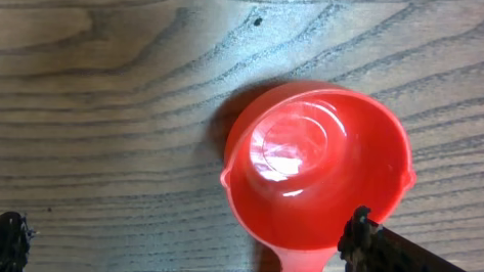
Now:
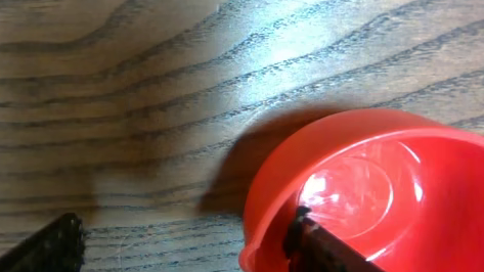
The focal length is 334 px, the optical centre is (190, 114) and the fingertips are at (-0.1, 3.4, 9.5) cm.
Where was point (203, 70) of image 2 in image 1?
[204, 87]
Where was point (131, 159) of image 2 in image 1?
[154, 147]
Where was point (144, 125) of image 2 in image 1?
[163, 124]
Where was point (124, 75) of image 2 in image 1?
[150, 90]
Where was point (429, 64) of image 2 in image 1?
[358, 84]
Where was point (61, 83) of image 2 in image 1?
[107, 96]
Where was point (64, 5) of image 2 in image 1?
[110, 44]
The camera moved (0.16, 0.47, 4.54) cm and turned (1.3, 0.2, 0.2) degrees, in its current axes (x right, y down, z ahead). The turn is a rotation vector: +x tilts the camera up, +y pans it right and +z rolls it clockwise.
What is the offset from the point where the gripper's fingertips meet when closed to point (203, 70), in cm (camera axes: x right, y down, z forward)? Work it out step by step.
In image 1: (204, 87)
Lens distortion: small
With the camera's turn undone = (204, 87) rotated by (-1.3, -0.2, -0.2) degrees = (203, 95)
Disparity in y = 95 − 70 = 25 px
Pixels from centre = 95 − 114 = -19 px
Depth = (focal length × move down − pixels from centre × move ahead) ÷ disparity = (334 × 0.47 − (-19) × 4.54) ÷ 25 = (156.98 − (-86.26)) ÷ 25 = 243.24 ÷ 25 = 9.7 cm
Right of the camera = (x − centre x) × depth ÷ focal length = (203 − 190) × 9.7 ÷ 334 = 0.4 cm
Down from the camera = (y − centre y) × depth ÷ focal length = (70 − 114) × 9.7 ÷ 334 = -1.3 cm
From the fingertips = (right, down, depth) − fingertips = (0.4, -1.3, 9.7) − (-0.1, 3.4, 9.5) = (0.5, -4.7, 0.2) cm
If I closed now, would that point be between the fingertips? no
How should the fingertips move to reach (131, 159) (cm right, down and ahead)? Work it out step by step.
In image 1: (154, 147)
Lens distortion: small
With the camera's turn undone = (154, 147) rotated by (-1.3, -0.2, -0.2) degrees = (153, 155)
Disparity in x = 153 − 131 = 22 px
Pixels from centre = 153 − 190 = -37 px
Depth = (focal length × move right − pixels from centre × move ahead) ÷ disparity = (334 × 0.16 − (-37) × 4.54) ÷ 22 = (53.44 − (-167.98)) ÷ 22 = 221.42 ÷ 22 = 10.1 cm
Right of the camera = (x − centre x) × depth ÷ focal length = (131 − 190) × 10.1 ÷ 334 = -1.8 cm
Down from the camera = (y − centre y) × depth ÷ focal length = (159 − 114) × 10.1 ÷ 334 = 1.4 cm
From the fingertips = (right, down, depth) − fingertips = (-1.8, 1.4, 10.1) − (-0.1, 3.4, 9.5) = (-1.7, -2.0, 0.6) cm
If I closed now, would that point be between the fingertips? maybe
